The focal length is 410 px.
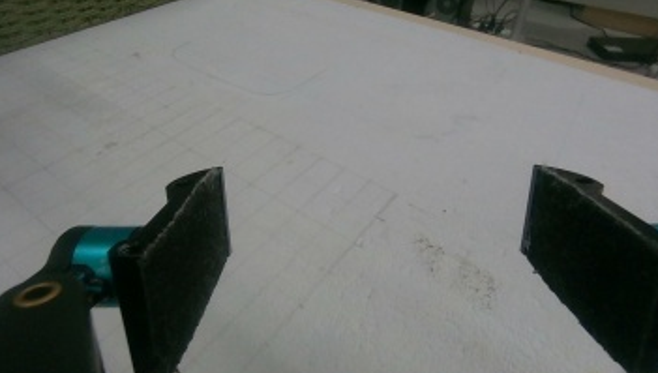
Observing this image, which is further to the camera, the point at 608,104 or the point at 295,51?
the point at 295,51

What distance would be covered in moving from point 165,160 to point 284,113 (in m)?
0.095

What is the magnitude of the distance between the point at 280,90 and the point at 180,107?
8.1cm

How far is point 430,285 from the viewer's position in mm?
204

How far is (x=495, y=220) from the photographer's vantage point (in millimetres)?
237

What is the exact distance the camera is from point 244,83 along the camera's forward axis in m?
0.350

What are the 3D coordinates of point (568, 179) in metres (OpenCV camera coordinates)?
(0.052, -0.002, 0.087)

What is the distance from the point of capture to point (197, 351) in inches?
7.01

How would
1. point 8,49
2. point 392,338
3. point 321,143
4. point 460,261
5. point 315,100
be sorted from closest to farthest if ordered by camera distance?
point 392,338
point 460,261
point 321,143
point 315,100
point 8,49

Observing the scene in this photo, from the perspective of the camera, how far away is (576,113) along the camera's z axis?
1.061 feet

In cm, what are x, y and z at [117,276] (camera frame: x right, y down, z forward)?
(-3.3, 1.4, 6.3)

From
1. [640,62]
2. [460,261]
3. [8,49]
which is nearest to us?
[460,261]

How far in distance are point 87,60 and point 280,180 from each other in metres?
0.254

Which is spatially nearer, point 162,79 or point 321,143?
point 321,143

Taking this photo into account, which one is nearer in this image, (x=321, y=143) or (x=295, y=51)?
(x=321, y=143)

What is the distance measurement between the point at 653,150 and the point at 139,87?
1.321 ft

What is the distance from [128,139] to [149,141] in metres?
0.015

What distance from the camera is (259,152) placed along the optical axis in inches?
11.03

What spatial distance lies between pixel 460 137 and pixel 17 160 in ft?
0.999

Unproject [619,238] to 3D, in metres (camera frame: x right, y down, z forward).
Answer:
(0.050, 0.009, 0.070)

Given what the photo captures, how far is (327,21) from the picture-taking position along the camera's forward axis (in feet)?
1.508

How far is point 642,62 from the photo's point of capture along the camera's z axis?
175.9 centimetres

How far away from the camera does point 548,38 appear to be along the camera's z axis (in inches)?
78.09
